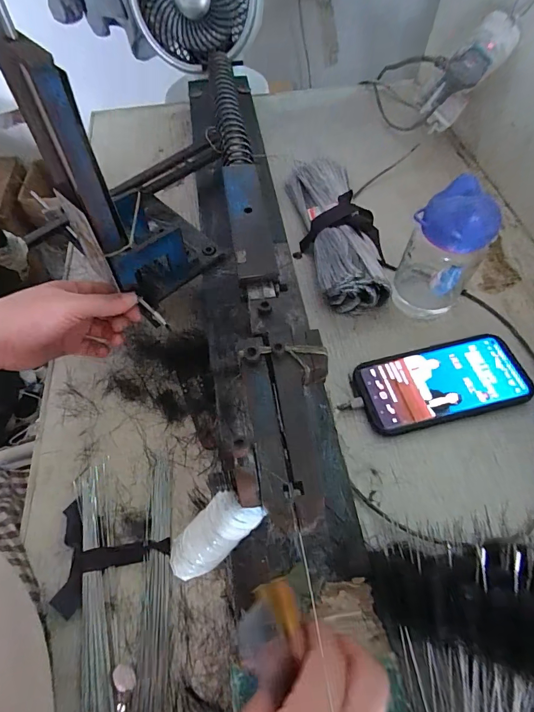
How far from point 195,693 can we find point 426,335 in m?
0.38

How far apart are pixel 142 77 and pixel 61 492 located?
45.46 inches

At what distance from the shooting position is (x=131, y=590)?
30.6 cm

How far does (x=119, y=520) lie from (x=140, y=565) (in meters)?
0.04

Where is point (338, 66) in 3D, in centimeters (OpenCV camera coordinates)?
(22.9, -92.7, 119.5)

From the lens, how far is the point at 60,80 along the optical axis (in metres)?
0.22

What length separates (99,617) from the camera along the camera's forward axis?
296 millimetres

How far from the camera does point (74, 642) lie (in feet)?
0.94

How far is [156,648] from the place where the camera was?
286 millimetres

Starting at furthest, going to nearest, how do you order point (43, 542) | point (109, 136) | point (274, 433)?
point (109, 136) > point (43, 542) > point (274, 433)

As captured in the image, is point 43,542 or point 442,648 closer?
point 442,648

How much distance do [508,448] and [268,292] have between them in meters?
0.27

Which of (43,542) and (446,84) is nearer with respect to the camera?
(43,542)

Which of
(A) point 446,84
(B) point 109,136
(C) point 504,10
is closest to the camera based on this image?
(C) point 504,10

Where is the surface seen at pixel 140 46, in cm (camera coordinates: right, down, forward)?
(-32.3, -79.5, 95.6)

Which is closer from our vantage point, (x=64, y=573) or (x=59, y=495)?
(x=64, y=573)

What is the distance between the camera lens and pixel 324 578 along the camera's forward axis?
0.874 feet

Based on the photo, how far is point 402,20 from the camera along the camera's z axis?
3.257 feet

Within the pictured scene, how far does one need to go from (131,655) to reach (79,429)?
0.20m

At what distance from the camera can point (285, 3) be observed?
1.04m

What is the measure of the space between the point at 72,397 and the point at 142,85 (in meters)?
1.06

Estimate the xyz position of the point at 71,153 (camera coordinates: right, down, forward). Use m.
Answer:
(-0.138, -0.143, 0.263)

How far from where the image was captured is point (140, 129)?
0.64 meters
